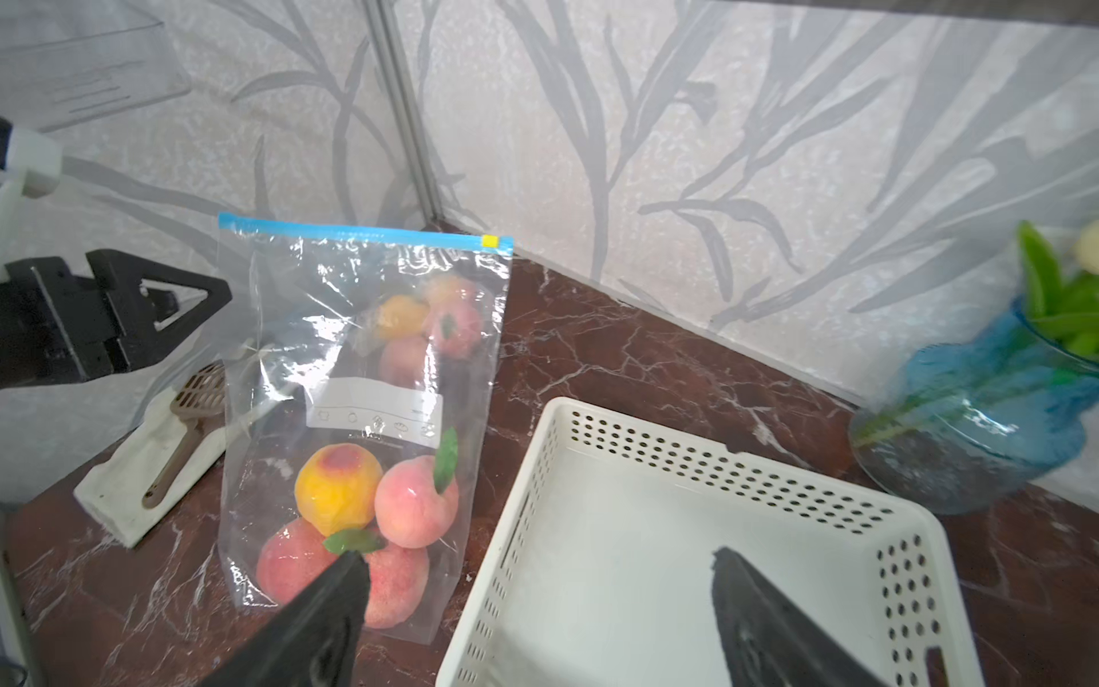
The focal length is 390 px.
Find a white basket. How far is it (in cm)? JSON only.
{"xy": [589, 607], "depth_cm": 36.2}
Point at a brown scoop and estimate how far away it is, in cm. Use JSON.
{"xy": [196, 406], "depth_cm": 49.9}
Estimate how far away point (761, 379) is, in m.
0.509
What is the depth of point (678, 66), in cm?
41.8
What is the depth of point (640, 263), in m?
0.599
